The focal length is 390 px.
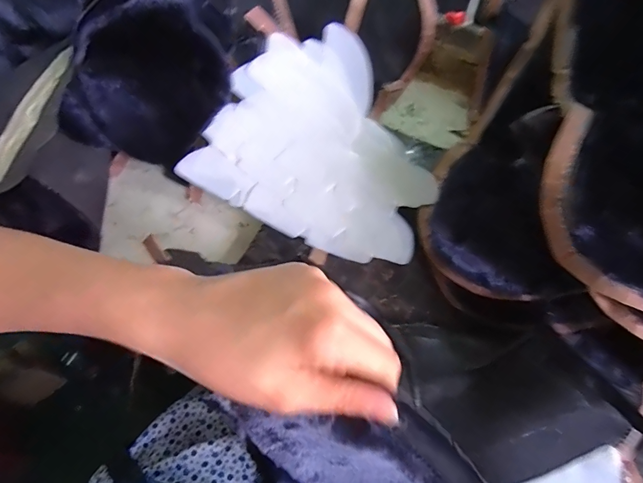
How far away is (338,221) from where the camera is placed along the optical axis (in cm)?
44.6

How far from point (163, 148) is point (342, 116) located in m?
0.230

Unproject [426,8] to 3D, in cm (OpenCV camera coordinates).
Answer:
(14.3, -32.0, 54.2)

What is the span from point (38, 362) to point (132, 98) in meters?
0.907

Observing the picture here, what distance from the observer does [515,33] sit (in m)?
0.509

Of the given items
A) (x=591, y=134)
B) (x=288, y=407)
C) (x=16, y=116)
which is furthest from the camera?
(x=16, y=116)

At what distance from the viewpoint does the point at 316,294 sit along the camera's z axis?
201 mm

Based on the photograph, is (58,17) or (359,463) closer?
(359,463)

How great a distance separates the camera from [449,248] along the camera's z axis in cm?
41.2

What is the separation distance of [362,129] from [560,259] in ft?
0.880

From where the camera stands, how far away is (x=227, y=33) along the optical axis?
1.550 feet

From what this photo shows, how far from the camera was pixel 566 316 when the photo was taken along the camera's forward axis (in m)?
0.385

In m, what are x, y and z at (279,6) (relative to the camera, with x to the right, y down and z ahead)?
(-0.058, -0.322, 0.542)

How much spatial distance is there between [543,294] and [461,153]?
176 millimetres

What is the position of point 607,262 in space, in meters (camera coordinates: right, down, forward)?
(0.213, 0.015, 0.294)

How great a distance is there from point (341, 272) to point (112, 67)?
357mm

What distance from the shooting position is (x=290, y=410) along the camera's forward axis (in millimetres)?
200

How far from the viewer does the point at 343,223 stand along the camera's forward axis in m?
0.445

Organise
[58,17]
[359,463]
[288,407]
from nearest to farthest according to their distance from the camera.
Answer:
[288,407], [359,463], [58,17]

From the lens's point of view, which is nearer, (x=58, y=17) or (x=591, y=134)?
(x=591, y=134)

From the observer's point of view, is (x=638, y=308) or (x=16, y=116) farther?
(x=16, y=116)

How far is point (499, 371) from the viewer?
343mm

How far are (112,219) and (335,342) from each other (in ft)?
1.290
